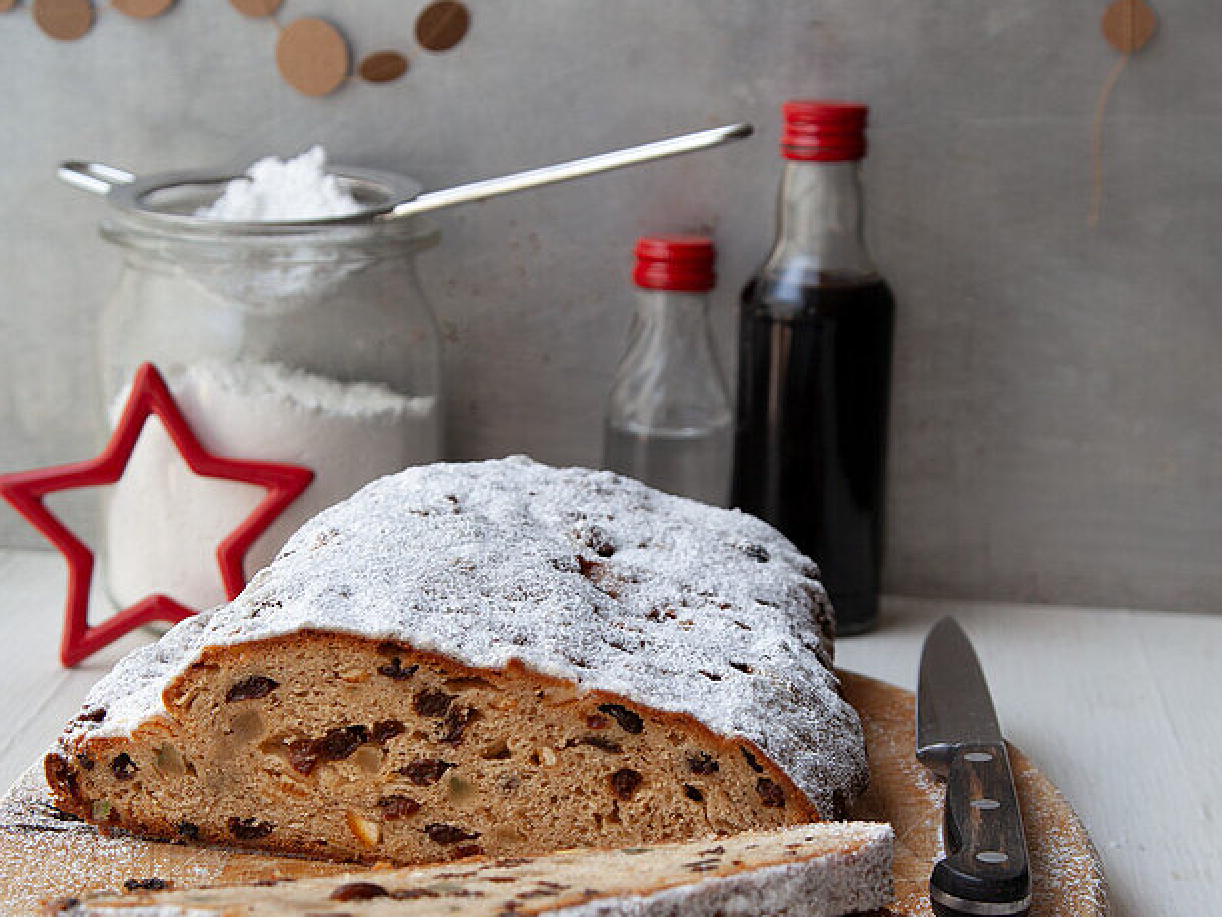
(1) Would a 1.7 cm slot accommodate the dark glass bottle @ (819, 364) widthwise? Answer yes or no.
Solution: No
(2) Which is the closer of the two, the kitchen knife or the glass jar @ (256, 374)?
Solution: kitchen knife
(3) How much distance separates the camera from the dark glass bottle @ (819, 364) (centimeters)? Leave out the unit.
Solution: 81.0
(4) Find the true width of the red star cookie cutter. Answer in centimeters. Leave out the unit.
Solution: 7.1
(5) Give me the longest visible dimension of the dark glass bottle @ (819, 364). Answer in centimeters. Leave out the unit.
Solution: 14.6
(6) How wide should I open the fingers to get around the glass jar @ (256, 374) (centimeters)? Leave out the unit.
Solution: 10.9
